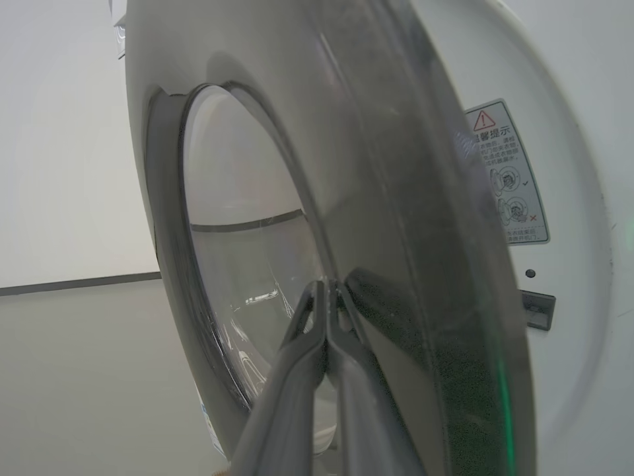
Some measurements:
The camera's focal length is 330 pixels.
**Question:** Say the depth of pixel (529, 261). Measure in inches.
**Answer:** 6.5 in

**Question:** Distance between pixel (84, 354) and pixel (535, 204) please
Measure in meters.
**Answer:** 1.179 m

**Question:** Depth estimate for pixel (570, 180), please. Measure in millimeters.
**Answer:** 139 mm

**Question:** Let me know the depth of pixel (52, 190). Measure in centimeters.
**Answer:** 115.7 cm

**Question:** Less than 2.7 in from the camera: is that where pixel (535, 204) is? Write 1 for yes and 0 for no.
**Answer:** 0

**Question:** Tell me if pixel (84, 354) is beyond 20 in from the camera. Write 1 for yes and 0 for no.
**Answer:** 1

